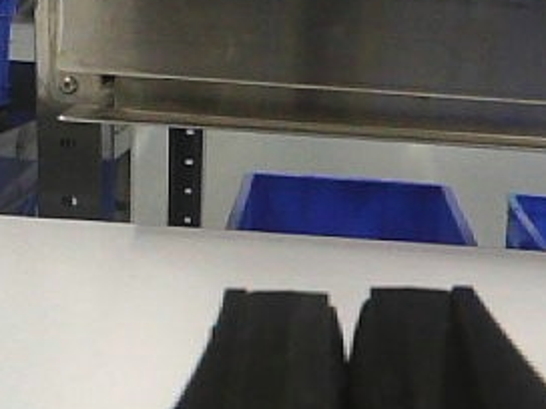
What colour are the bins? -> Blue
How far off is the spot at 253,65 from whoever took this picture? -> Depth: 0.619 m.
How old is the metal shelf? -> The photo can't show how old the metal shelf is.
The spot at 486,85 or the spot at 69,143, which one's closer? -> The spot at 486,85 sits closer.
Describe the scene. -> A dark two-fingered gripper points over a plain white surface. Behind it are a metal shelf or frame, a dark upright strip with a row of holes, and blue bins. More blue items are partly visible at the left edge.
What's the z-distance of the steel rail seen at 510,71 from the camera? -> Around 0.612 m.
